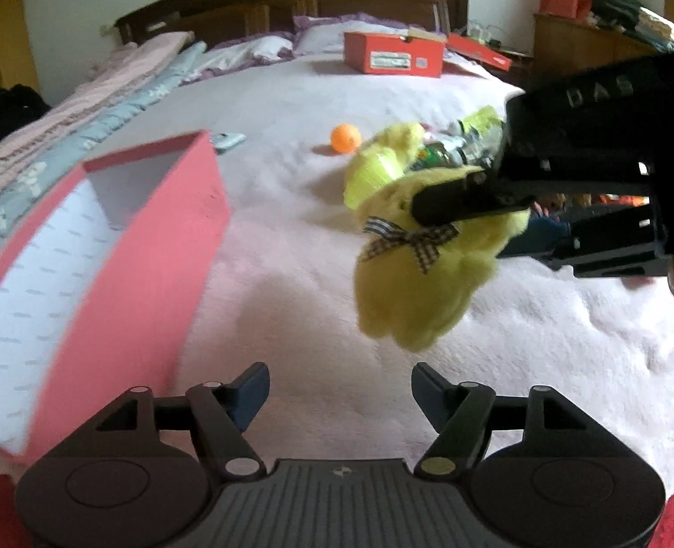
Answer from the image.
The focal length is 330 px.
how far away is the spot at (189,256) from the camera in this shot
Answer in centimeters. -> 24.2
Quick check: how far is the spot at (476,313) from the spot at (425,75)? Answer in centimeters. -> 89.2
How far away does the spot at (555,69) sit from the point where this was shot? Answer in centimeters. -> 130.3
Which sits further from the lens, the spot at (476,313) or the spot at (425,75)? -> spot at (425,75)
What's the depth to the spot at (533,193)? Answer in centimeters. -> 9.8
